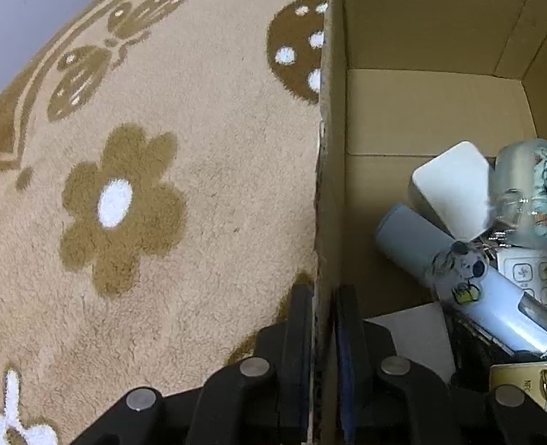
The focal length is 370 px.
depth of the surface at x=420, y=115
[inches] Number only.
8.4

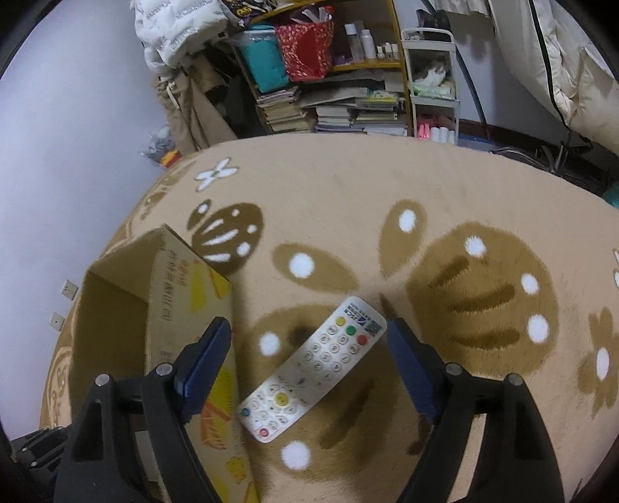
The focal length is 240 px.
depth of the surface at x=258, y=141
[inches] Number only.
17.1

